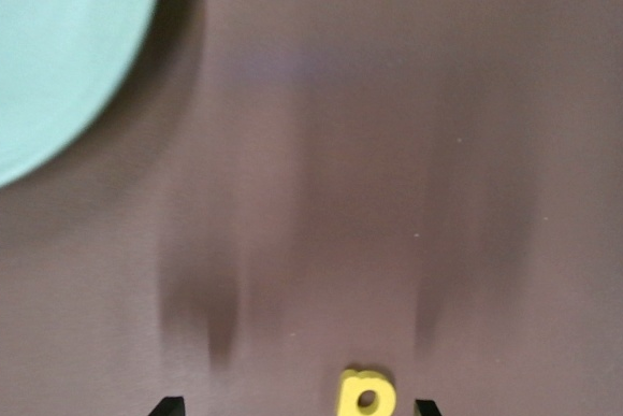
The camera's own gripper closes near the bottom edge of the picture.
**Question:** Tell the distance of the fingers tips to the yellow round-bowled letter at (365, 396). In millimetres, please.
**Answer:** 37 millimeters

